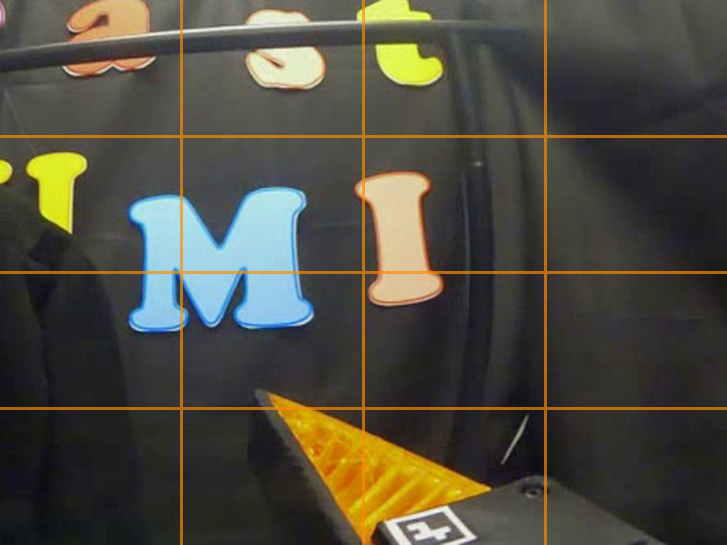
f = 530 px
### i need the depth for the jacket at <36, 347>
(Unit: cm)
32.0

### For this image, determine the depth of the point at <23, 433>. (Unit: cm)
31.0

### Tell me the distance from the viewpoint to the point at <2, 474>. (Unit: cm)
30.1

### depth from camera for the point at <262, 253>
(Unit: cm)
96.5

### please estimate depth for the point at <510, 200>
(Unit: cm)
105.3

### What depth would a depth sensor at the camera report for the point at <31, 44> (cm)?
85.6

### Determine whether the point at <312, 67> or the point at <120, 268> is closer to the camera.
point at <120, 268>

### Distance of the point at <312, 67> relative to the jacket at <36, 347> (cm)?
92.7

